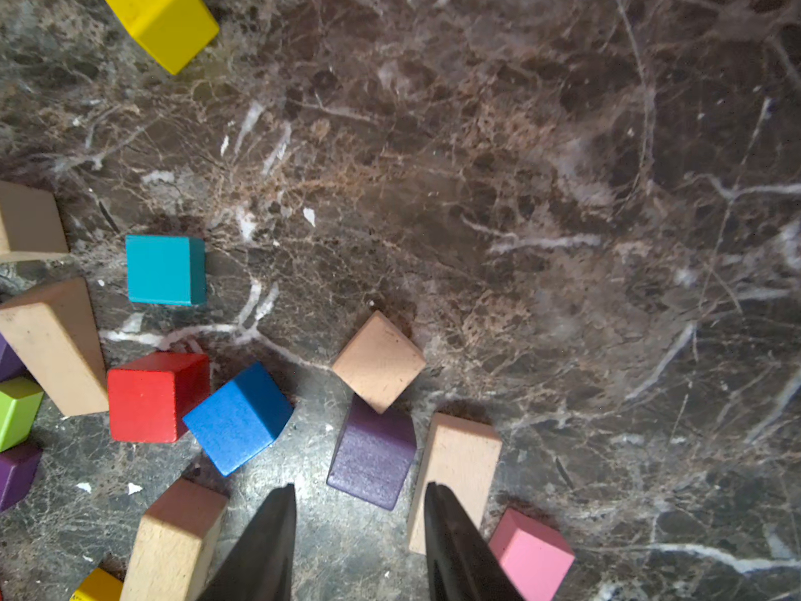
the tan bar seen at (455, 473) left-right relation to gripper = right
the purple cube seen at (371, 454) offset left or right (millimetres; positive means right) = 6
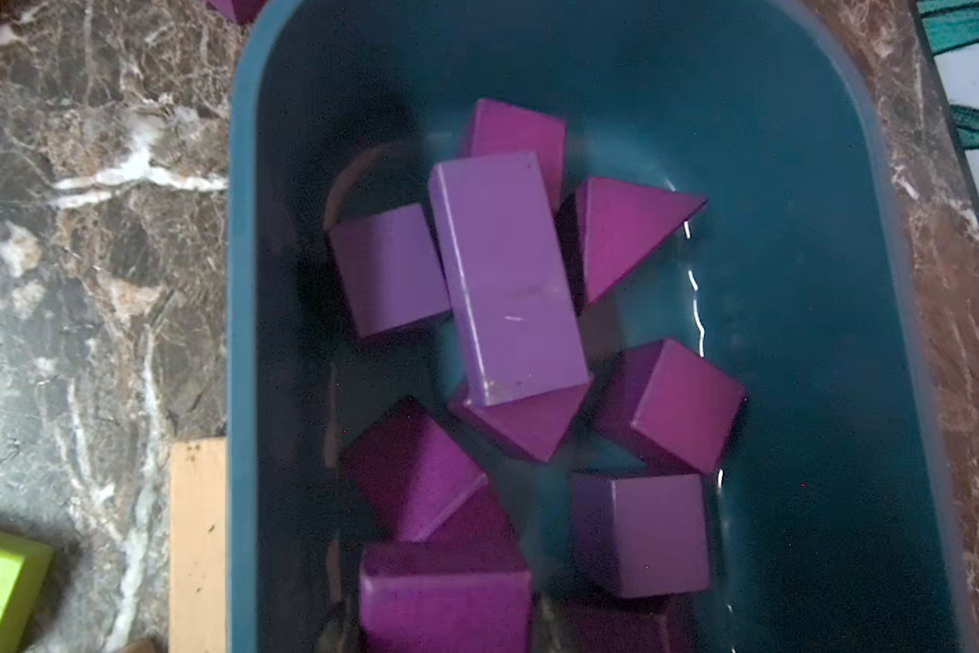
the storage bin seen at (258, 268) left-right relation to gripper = left
